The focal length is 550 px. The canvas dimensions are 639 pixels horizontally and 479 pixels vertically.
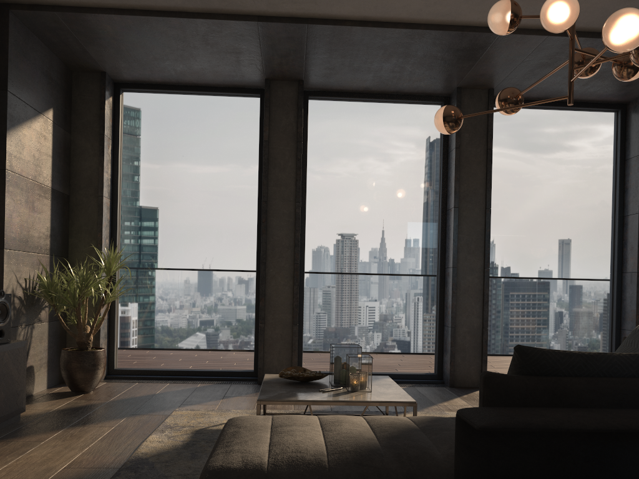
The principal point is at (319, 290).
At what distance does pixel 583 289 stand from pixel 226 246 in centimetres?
381

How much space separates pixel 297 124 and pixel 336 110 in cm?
56

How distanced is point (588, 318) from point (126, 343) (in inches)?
192

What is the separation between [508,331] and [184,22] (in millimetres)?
4266

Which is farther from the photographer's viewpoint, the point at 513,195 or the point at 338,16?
the point at 513,195

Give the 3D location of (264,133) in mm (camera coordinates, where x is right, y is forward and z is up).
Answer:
(-542, 5411, 1541)

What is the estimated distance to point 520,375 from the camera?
1.97 metres

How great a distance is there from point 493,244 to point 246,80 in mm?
3052

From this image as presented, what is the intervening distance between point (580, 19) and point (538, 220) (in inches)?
85.2

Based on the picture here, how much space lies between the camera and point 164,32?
4469mm

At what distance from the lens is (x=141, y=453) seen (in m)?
3.07

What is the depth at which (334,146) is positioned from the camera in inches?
226

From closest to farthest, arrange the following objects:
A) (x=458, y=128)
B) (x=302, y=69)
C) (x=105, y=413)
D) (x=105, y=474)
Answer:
(x=105, y=474) < (x=458, y=128) < (x=105, y=413) < (x=302, y=69)

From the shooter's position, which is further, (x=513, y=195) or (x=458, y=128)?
(x=513, y=195)

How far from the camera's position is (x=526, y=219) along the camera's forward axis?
5.86 meters

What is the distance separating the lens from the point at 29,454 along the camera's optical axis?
3.07 m

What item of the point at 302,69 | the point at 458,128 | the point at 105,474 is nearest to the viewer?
the point at 105,474

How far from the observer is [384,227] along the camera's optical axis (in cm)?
578

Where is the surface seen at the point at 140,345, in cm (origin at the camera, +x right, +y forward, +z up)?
(-184, 565, -57)

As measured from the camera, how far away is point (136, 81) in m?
5.56

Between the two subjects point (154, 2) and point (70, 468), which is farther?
point (154, 2)

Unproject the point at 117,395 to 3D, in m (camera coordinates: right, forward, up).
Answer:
(-1.75, 4.75, -0.91)

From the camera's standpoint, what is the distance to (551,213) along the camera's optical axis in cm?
587
